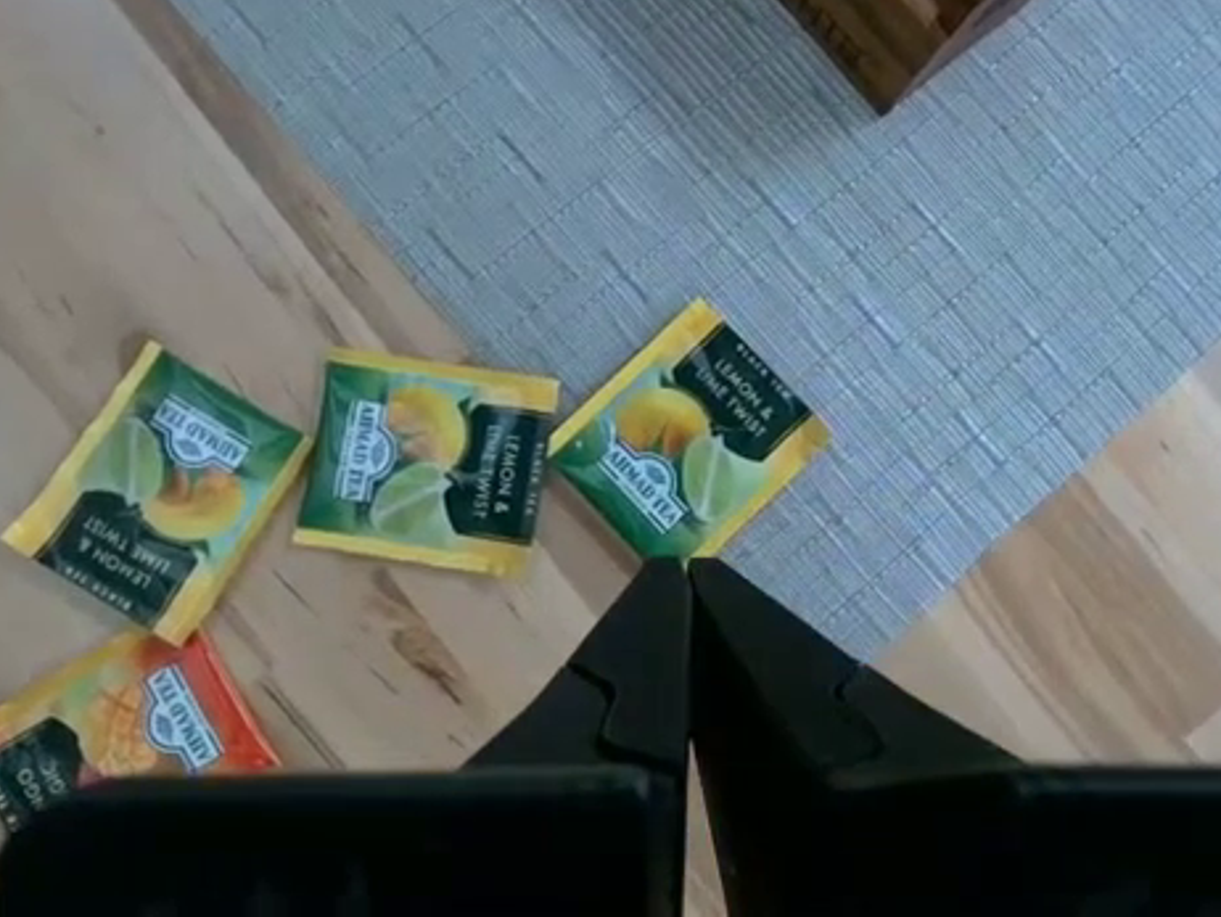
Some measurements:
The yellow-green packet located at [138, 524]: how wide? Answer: 6.3 centimetres
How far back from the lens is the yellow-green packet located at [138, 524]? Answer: 26.7 centimetres
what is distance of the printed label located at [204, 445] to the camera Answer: 27.2 centimetres
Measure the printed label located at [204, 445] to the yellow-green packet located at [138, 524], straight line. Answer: 3.2 centimetres
